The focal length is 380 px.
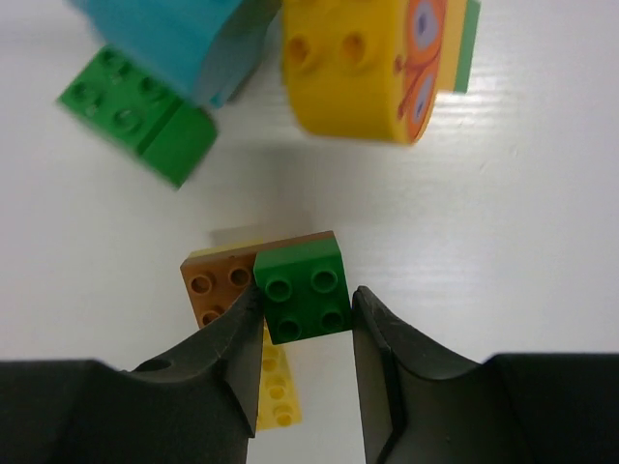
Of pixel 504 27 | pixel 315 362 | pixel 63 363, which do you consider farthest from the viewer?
pixel 315 362

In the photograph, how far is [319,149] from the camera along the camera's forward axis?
16.6 centimetres

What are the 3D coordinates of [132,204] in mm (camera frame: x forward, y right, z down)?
(179, -86, -14)

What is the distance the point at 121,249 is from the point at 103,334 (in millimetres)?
56

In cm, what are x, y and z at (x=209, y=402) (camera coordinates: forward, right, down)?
(6.3, -1.8, 2.8)

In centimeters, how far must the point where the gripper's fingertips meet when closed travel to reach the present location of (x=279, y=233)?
4.3

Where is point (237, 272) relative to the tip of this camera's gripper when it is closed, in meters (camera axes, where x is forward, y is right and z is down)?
(0.001, -0.028, -0.009)

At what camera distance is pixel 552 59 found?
0.489 ft

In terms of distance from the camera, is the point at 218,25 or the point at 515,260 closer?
the point at 218,25

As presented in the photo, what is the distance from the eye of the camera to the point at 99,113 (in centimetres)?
13.1

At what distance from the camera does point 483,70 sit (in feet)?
0.498

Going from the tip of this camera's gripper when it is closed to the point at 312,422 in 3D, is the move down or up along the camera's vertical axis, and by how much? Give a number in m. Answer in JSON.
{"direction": "down", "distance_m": 0.088}

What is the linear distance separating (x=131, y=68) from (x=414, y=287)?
152 millimetres

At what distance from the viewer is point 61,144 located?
0.170 meters

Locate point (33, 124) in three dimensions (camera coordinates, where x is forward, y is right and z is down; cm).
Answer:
(16.8, -12.5, -4.9)

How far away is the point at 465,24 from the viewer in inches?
5.71

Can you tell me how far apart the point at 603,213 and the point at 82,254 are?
249 millimetres

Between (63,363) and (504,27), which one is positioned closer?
(63,363)

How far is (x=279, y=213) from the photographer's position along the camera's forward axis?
0.582ft

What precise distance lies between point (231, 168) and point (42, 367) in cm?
14.4

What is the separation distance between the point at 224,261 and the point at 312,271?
37 mm

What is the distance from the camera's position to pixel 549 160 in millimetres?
163

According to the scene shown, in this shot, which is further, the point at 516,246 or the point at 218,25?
the point at 516,246

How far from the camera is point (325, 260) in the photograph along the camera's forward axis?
0.132 m

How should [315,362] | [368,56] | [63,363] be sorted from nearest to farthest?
[63,363]
[368,56]
[315,362]

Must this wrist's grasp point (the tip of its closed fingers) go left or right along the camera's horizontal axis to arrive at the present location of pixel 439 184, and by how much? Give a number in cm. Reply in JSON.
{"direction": "right", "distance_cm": 5.8}

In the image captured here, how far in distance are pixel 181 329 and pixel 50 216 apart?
0.085m
